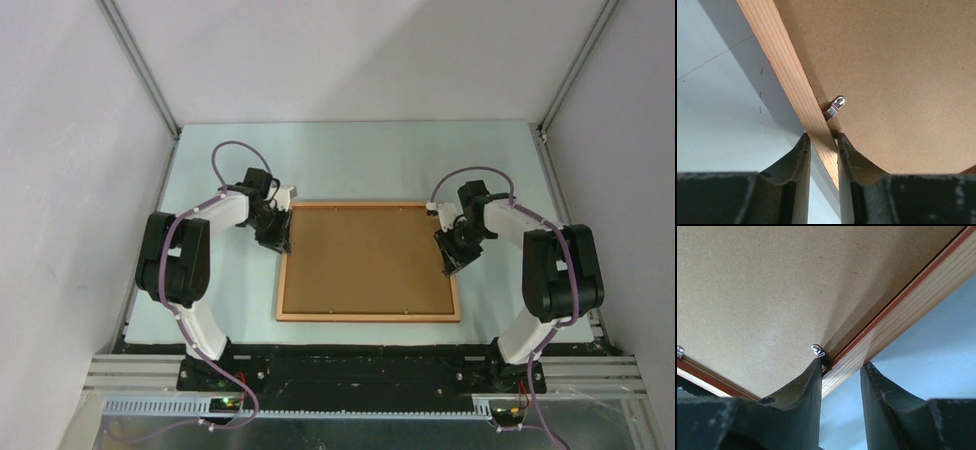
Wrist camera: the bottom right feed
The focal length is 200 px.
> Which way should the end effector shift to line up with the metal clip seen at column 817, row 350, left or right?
Left.
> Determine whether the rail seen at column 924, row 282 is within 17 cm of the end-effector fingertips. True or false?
True.
